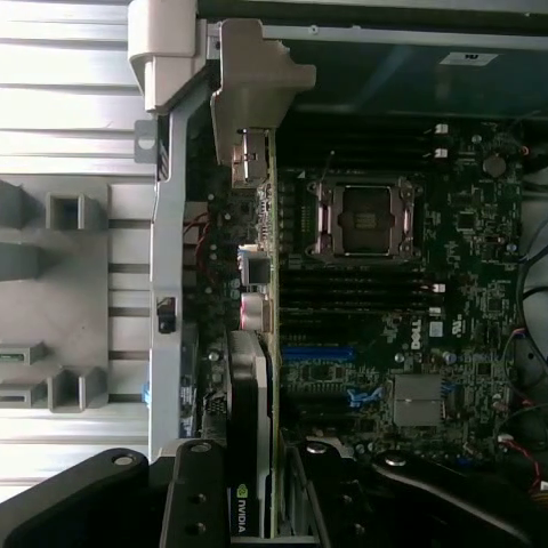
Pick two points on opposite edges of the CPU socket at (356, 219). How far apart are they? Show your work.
Actual size: about 8.3 cm
Edge pixels: (317, 219), (412, 219)
Size in pixels = 412 - 317 = 95 px
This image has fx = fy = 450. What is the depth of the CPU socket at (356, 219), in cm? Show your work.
Distance from the camera = focal length * actual size / size in pixels = 450 * 8.3 / 95 = 39.3 cm
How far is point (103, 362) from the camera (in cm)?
40.7
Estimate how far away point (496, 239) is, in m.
0.385
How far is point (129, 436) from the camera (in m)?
0.411
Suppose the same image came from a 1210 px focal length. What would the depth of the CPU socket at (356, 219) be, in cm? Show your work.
Distance from the camera = focal length * actual size / size in pixels = 1210 * 8.3 / 95 = 105.7 cm
